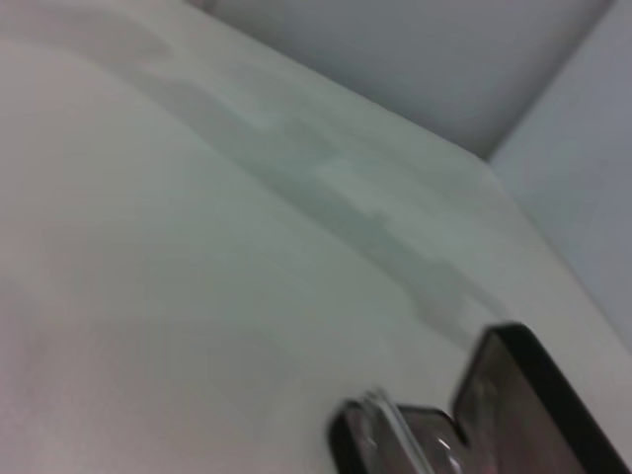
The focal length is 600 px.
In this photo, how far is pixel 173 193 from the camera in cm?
31.2

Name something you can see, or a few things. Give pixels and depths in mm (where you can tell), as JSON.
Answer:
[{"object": "glasses", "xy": [380, 410]}, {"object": "case", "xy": [522, 394], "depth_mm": 224}]

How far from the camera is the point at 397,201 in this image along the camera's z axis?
19.11 inches

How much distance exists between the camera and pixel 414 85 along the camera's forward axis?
0.676 meters

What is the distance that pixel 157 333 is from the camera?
0.772ft

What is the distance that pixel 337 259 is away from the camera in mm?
359

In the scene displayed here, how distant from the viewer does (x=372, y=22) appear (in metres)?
0.619

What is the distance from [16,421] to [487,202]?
1.735 feet

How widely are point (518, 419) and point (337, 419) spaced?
0.235 feet

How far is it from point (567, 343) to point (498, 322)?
82 mm

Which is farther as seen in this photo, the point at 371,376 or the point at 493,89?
the point at 493,89

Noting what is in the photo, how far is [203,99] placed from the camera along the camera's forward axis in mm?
419

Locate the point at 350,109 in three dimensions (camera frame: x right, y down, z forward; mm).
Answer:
(28, -130, 601)

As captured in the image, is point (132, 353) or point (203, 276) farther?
point (203, 276)

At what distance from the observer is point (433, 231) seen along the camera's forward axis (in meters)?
0.482

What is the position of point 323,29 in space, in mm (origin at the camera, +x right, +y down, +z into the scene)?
(1, -214, 613)

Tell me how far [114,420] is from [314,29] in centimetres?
49.9
